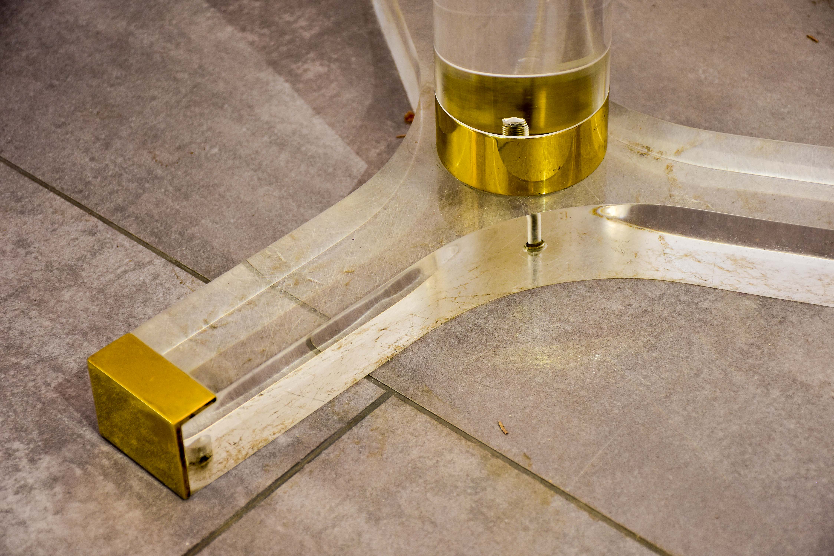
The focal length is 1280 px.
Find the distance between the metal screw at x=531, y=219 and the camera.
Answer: around 47.7 centimeters
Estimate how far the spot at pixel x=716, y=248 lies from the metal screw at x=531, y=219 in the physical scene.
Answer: around 7.2 centimeters
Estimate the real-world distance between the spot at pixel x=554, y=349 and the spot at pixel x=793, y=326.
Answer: around 8.9 centimeters
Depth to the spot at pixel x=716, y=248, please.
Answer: around 48.6 centimeters
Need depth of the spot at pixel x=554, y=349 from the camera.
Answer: around 47.3 centimeters
